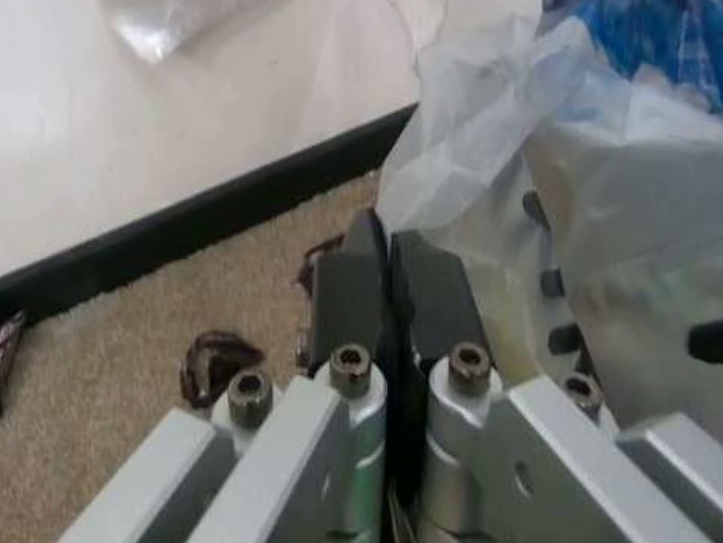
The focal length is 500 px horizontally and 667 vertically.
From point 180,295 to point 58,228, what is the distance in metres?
0.113

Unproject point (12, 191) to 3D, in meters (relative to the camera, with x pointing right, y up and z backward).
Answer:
(-0.266, 0.046, -0.359)

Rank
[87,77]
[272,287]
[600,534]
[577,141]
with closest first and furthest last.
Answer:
[600,534], [577,141], [87,77], [272,287]

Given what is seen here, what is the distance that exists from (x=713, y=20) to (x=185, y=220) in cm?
40.4

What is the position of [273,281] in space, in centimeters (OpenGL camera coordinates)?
(-8.6, -0.7, -48.2)

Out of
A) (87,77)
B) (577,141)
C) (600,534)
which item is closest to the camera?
(600,534)

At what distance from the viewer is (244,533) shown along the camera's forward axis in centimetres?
6.1

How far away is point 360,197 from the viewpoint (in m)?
0.542

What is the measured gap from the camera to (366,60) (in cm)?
47.2

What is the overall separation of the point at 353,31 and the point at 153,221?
8.87 inches

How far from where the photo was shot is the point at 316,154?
50.1 cm

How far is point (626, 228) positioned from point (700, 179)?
3.0 centimetres

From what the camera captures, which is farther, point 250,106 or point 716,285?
point 250,106

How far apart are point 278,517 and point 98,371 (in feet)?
1.372

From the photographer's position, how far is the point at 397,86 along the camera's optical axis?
1.679 feet

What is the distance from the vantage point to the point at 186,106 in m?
0.397

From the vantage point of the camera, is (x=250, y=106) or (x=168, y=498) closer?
(x=168, y=498)

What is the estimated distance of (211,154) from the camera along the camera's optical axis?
43.8 centimetres

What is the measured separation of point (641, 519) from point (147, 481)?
0.063m

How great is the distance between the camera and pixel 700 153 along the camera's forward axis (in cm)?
19.0

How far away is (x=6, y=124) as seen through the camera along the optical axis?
1.079 ft

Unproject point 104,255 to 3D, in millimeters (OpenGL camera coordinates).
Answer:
(-231, 11, -431)

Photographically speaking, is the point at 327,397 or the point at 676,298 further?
the point at 676,298
